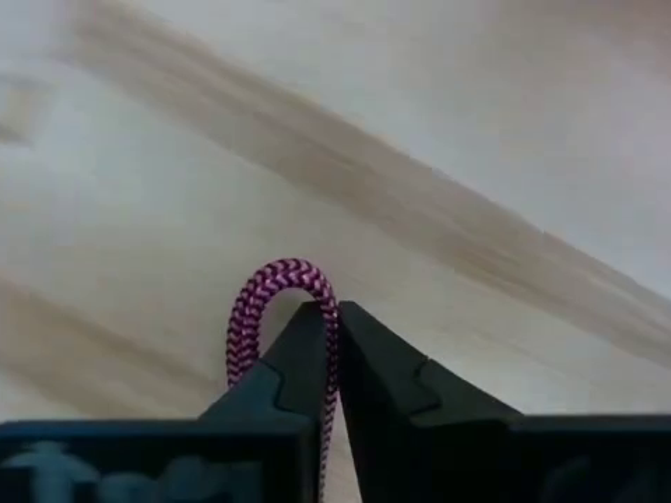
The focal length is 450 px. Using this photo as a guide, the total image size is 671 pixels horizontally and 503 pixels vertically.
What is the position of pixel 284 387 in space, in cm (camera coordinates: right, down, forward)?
(-0.8, 2.0, 6.6)

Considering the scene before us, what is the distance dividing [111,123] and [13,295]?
0.052 metres

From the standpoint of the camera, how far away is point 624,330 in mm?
122

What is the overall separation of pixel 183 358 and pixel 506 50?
109 mm

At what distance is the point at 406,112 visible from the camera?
0.110m

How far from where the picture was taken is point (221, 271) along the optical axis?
0.371 ft

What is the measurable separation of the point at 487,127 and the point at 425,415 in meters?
0.075

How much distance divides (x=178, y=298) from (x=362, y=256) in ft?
0.158

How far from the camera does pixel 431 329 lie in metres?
0.118

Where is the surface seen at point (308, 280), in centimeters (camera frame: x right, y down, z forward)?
(-0.6, 0.6, 10.0)

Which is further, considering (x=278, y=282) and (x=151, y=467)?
(x=278, y=282)

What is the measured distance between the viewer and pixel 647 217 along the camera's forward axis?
117 millimetres

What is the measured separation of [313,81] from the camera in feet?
0.352

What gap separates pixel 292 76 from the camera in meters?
0.107

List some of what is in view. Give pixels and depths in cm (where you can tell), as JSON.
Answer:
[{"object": "bend", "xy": [292, 274], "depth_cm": 10.0}, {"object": "cable", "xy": [246, 317]}]

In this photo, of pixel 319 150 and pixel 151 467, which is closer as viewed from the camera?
pixel 151 467

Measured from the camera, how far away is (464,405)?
6.4 centimetres
